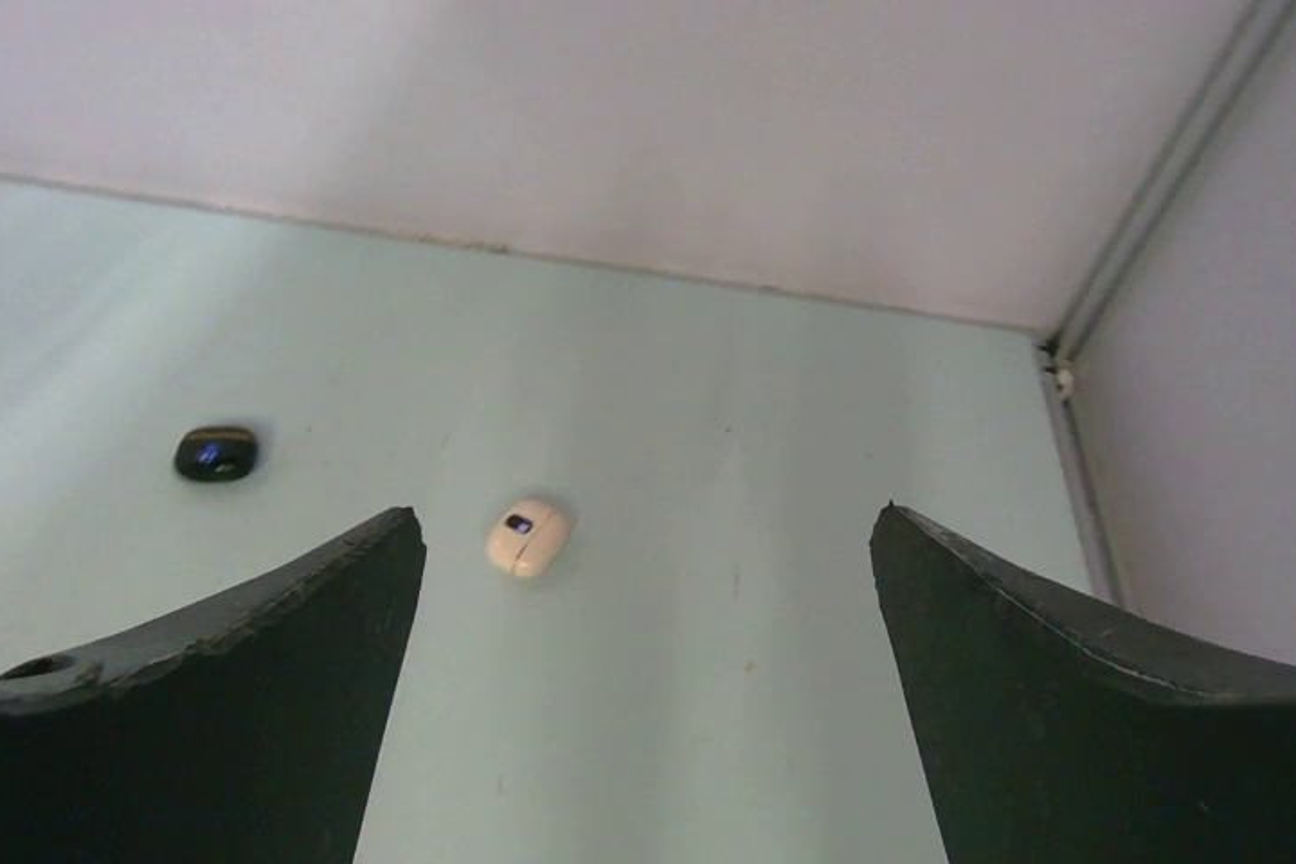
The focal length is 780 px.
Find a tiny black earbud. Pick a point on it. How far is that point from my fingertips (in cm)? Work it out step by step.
Where the fingertips would meet: pixel (646, 524), depth ≈ 14.9 cm
Tiny black earbud: pixel (215, 450), depth ≈ 53.6 cm
Ahead = object depth - fingertip depth = 53.6 - 14.9 = 38.7 cm
Right of the fingertips ≈ -30.2 cm
Down from the fingertips ≈ -0.6 cm
Total distance = √(ahead² + right² + down²) = √(38.7² + (-30.2)² + (-0.6)²) = 49.1 cm
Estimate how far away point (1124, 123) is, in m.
0.586
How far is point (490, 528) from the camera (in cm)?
53.4
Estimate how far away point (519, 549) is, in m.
0.497
